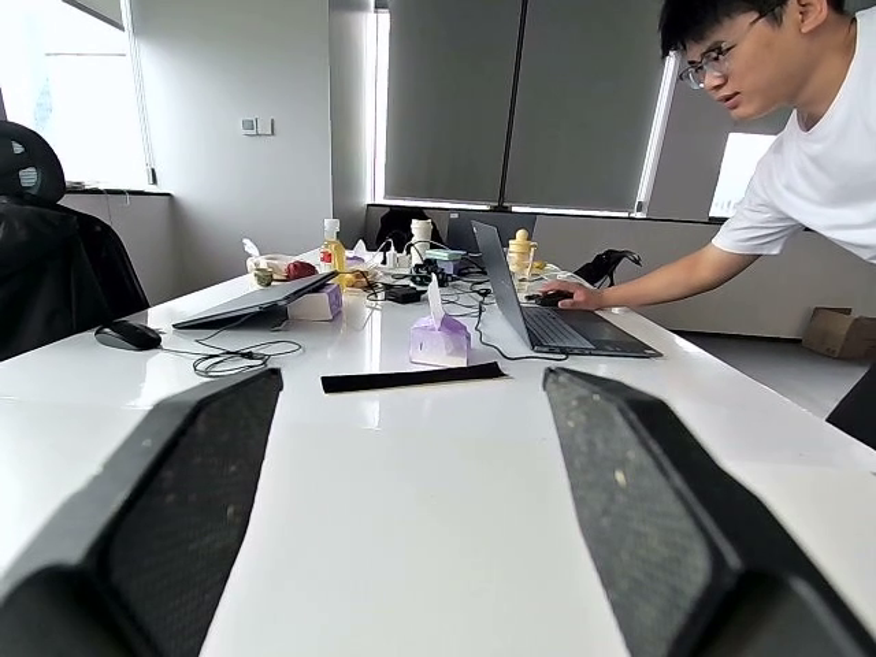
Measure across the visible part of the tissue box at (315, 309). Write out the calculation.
Physical size ≈ 11.6 cm
Opposite edges: (293, 320), (341, 297)
Size in pixels = sqrt((341 - 293)^2 + (320 - 297)^2) = 53 px
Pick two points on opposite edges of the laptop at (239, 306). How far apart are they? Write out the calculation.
Physical size ≈ 31.7 cm
Opposite edges: (174, 326), (330, 280)
Size in pixels = sqrt((330 - 174)^2 + (326 - 280)^2) = 163 px
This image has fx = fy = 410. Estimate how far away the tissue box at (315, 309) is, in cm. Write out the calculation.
Distance = focal length * physical size / size in pixels = 410 * 11.6 / 53 = 89.7 cm
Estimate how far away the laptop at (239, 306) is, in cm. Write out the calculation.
Distance = focal length * physical size / size in pixels = 410 * 31.7 / 163 = 79.7 cm
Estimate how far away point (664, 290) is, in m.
0.96
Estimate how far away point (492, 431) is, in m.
0.49
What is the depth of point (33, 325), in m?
0.70
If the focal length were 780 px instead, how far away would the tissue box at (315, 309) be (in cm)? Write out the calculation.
Distance = focal length * physical size / size in pixels = 780 * 11.6 / 53 = 170.7 cm
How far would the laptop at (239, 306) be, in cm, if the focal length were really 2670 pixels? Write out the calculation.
Distance = focal length * physical size / size in pixels = 2670 * 31.7 / 163 = 519.3 cm
